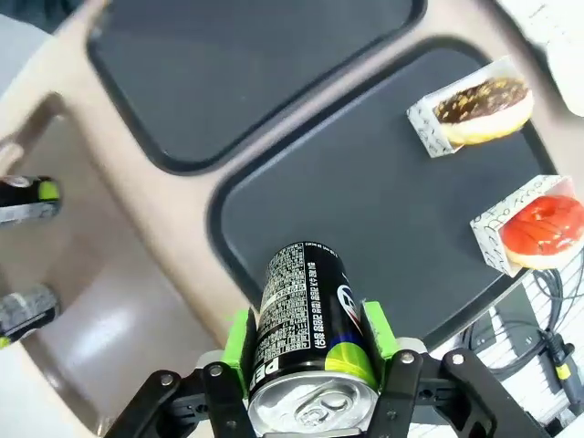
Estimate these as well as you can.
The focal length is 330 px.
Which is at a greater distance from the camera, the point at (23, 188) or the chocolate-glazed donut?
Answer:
The point at (23, 188).
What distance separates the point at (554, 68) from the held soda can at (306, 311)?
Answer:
13.8 inches.
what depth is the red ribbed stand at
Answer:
I can't spot any red ribbed stand.
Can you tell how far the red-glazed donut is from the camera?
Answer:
9.0 inches.
